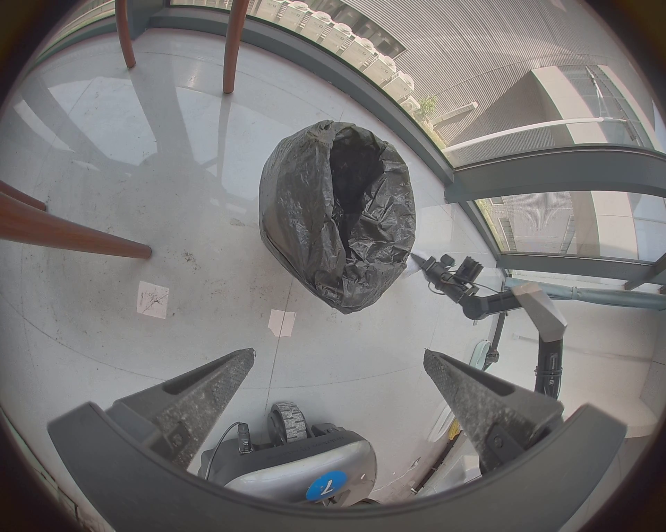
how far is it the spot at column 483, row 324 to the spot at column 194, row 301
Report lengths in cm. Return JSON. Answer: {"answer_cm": 228.8}
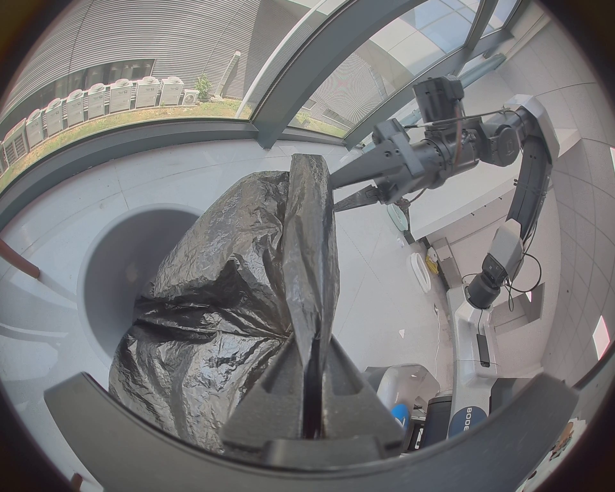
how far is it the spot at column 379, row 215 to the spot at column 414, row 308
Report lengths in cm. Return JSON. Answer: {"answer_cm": 91.2}
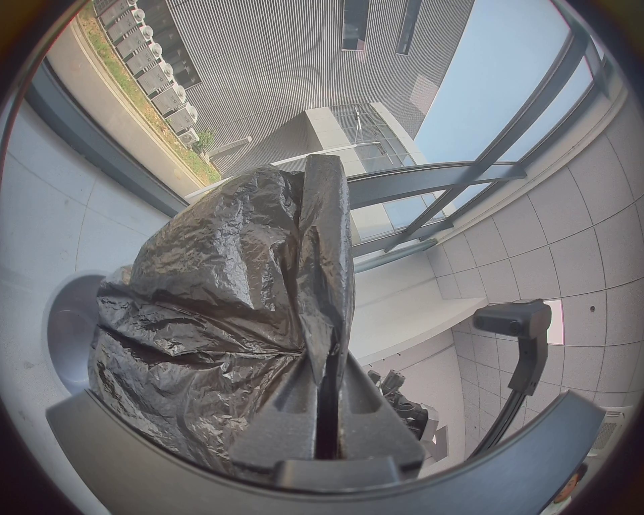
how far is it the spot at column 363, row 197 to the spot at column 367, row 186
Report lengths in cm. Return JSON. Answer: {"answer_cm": 7.2}
